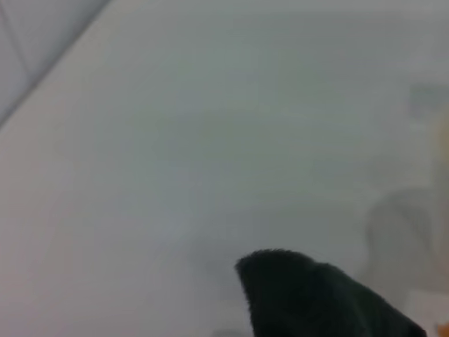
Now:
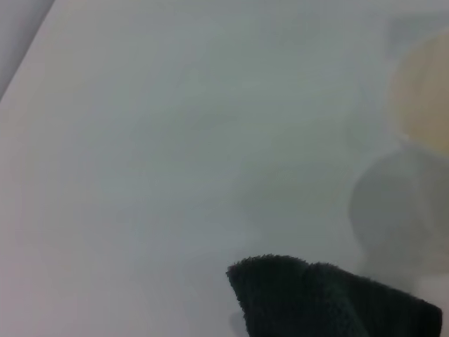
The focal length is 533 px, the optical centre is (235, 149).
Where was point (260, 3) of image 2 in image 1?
[309, 39]
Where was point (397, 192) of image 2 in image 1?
[408, 222]
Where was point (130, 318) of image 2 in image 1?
[150, 274]
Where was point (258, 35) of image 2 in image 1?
[303, 66]
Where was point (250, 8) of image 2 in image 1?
[299, 42]
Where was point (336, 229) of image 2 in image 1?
[348, 241]
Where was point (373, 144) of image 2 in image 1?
[392, 179]
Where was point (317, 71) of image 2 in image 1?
[352, 108]
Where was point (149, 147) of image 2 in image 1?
[188, 137]
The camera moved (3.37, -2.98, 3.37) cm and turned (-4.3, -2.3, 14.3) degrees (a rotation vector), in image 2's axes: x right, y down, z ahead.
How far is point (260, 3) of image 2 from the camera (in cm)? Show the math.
Match in image 1: (309, 39)
Lens distortion: small
Corrected for the turn = (309, 39) rotated by (4.3, 2.3, -14.3) degrees = (297, -22)
Parallax in x = 297 - 260 = 37 px
Pixels from centre = 297 - 235 = 62 px
Depth = (focal length * move right - pixels from centre * move ahead) / parallax = (533 * 3.37 - 62 * 3.37) / 37 = (1796.21 - 208.94) / 37 = 1587.27 / 37 = 42.9 cm
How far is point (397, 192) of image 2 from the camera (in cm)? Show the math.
Match in image 1: (408, 222)
Lens distortion: small
Corrected for the turn = (408, 222) rotated by (4.3, 2.3, -14.3) degrees = (439, 135)
Parallax in y = 135 - 192 = -57 px
Pixels from centre = 135 - 149 = -14 px
Depth = (focal length * move down - pixels from centre * move ahead) / parallax = (533 * (-2.98) - (-14) * 3.37) / (-57) = (-1588.34 - (-47.18)) / (-57) = -1541.16 / (-57) = 27.0 cm
